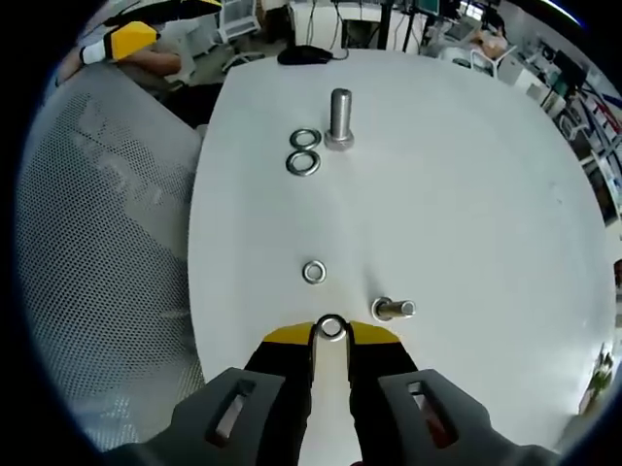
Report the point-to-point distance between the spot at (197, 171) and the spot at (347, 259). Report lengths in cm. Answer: 20.6 centimetres
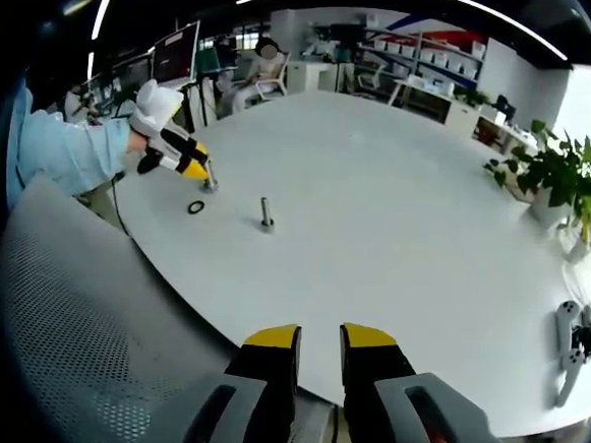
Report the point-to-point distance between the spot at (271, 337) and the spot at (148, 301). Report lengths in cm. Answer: 26.9 centimetres
